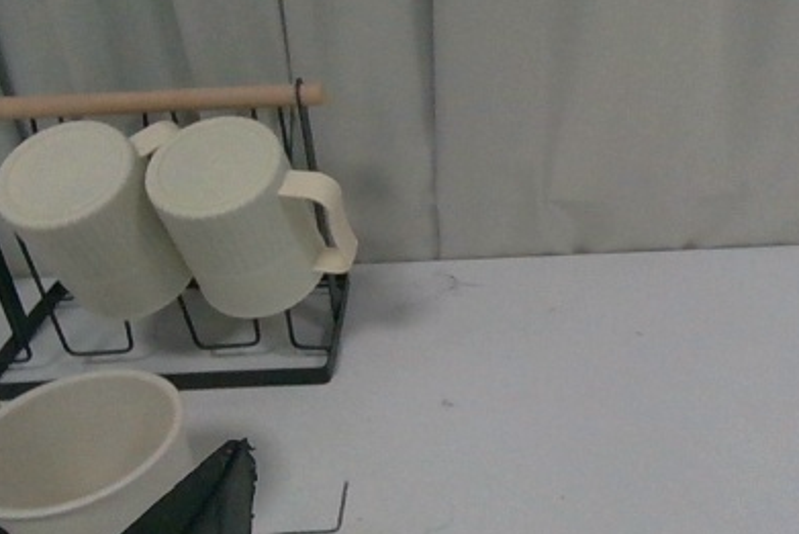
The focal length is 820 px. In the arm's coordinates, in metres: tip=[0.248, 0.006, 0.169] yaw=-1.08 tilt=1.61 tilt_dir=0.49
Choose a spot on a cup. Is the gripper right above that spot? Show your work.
Cup: pixel (62, 473)
Going straight down, the gripper lands: below the image
Error right in the image ~ -0.229 m
Error up in the image ~ 0.230 m
Image right, in the arm's axes = (cos(yaw), sin(yaw)) = (cos(-1.08), sin(-1.08)) = (0.471, -0.882)
Image up, in the arm's axes = (-sin(yaw), cos(yaw)) = (0.882, 0.471)
Move = error right * image right + error up * image up = -0.229 * (0.471, -0.882) + 0.230 * (0.882, 0.471) = (0.095, 0.310) m
New position = tip + move = (0.248, 0.006) + (0.095, 0.310) = (0.343, 0.316) m
Distance to move = sqrt(0.095**2 + 0.310**2) = 0.324 m
Lined up (within 0.02 m)? 0.324 >= 0.02, so no
